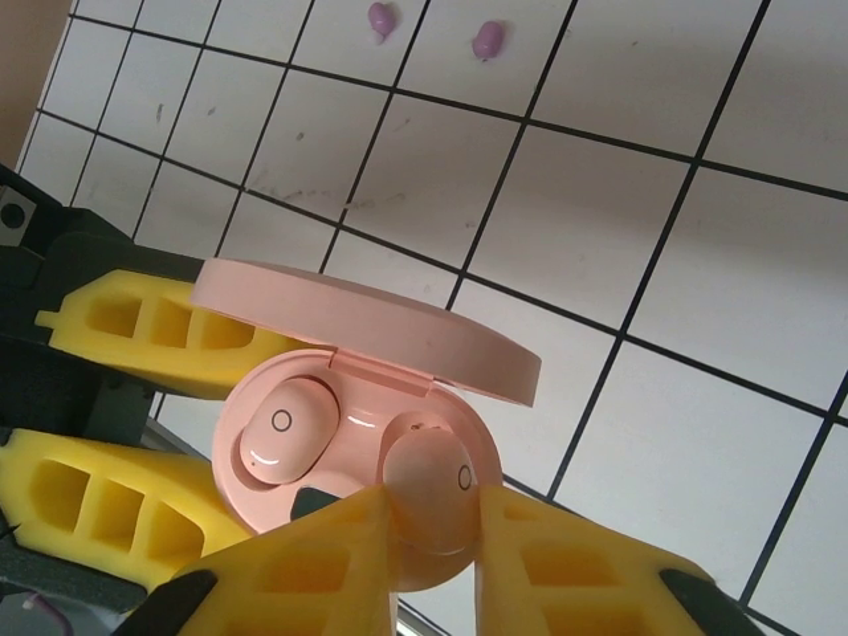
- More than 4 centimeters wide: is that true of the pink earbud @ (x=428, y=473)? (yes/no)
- no
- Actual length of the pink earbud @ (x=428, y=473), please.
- The estimate for the length of the pink earbud @ (x=428, y=473) is 2.1 centimeters.
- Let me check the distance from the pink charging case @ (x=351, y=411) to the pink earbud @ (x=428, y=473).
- The pink charging case @ (x=351, y=411) and the pink earbud @ (x=428, y=473) sit about 2.4 centimeters from each other.
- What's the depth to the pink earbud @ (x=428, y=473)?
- The estimated depth of the pink earbud @ (x=428, y=473) from the camera is 8.4 centimeters.
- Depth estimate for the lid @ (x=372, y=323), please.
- The lid @ (x=372, y=323) is at a depth of 6.8 centimeters.
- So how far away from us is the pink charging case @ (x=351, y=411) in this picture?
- Measured from the camera, the pink charging case @ (x=351, y=411) is 10.2 centimeters away.
